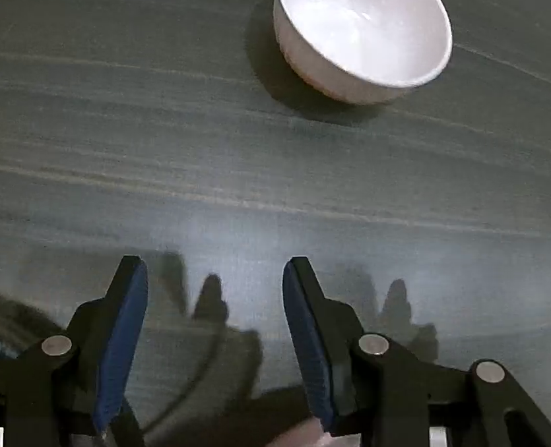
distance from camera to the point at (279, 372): 212 mm
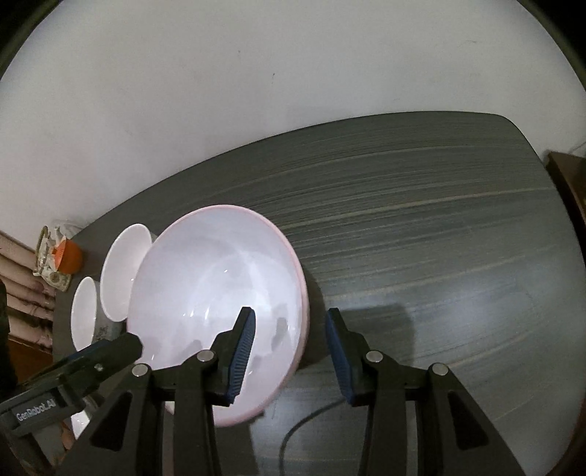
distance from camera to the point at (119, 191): 333 mm
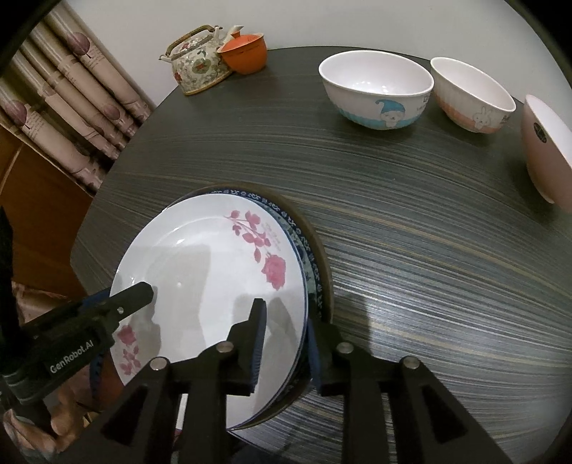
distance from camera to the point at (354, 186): 179 mm
